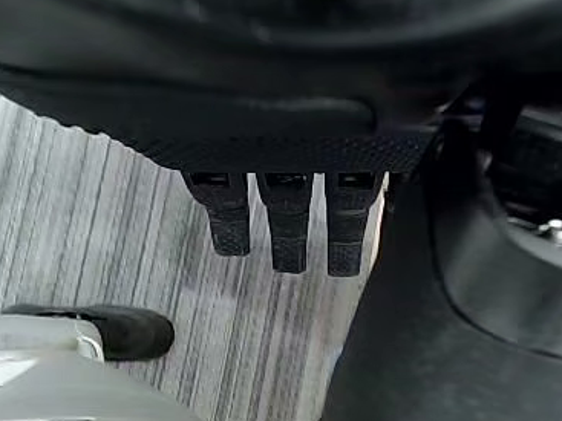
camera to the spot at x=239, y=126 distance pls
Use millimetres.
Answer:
around 68 millimetres
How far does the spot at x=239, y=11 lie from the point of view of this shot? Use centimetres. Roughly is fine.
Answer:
around 5 centimetres
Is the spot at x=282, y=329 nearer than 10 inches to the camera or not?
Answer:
nope
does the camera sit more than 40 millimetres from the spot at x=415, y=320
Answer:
yep
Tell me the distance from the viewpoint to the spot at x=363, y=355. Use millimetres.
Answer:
around 76 millimetres
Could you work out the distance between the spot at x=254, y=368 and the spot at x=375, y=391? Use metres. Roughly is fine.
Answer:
around 0.61 metres
